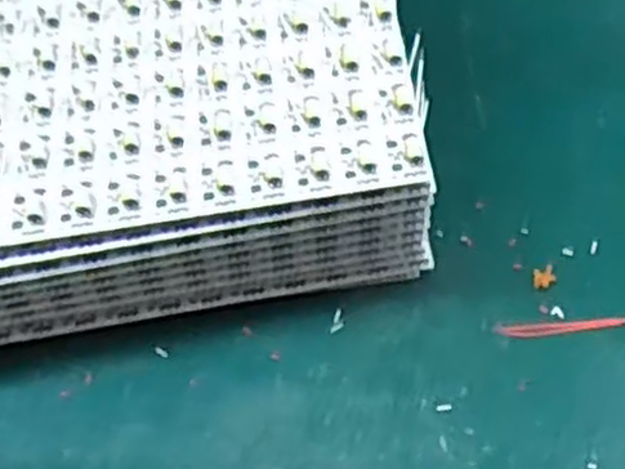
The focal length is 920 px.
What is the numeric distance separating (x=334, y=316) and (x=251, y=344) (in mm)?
46

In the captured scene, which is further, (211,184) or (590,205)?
(590,205)

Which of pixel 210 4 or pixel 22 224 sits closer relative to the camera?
pixel 22 224

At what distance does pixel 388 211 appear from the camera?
45.6 cm

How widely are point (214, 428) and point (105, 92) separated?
0.178m

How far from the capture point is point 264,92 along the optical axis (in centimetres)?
47.9

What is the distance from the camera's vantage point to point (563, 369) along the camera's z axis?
0.459 meters

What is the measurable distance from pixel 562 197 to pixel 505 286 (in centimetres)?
7.1

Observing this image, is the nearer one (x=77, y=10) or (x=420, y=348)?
(x=420, y=348)

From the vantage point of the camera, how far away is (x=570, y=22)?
62.2cm

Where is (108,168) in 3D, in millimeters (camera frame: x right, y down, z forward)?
(-97, -31, 458)

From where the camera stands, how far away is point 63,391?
1.595 ft

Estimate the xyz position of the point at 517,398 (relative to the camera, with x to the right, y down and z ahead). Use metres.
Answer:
(0.103, 0.082, 0.451)

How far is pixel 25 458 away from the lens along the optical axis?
0.464 metres

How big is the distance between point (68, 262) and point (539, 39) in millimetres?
340

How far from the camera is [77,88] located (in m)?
0.485

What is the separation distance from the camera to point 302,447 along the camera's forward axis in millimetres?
449

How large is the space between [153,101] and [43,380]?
0.514 feet

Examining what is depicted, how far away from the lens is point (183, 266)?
467 mm

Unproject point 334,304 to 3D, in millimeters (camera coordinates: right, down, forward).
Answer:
(12, 38, 501)

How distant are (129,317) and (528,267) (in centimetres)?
21.7
